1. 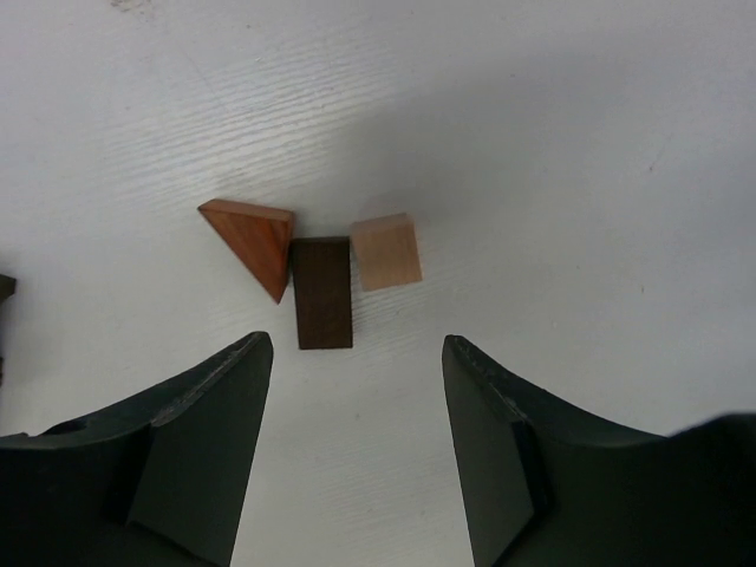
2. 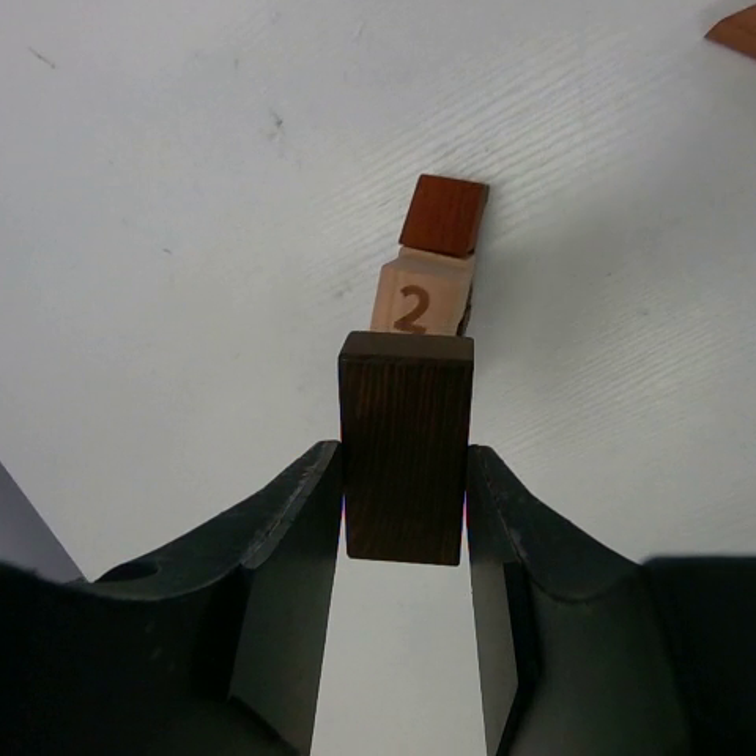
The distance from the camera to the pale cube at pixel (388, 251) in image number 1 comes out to 9 inches.
